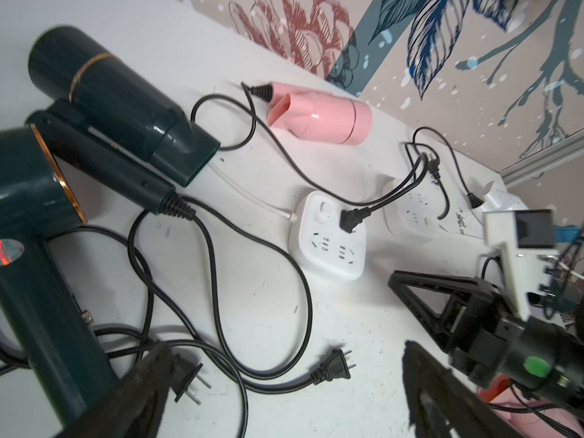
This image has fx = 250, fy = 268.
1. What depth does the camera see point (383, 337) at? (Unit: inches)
12.6 inches
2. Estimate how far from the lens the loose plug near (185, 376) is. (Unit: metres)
0.202 metres
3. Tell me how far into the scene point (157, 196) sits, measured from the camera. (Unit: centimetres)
22.0 centimetres
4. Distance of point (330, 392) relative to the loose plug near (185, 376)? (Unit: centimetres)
15.0 centimetres
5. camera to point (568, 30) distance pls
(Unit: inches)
17.9 inches
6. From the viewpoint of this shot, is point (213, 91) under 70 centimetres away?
Yes
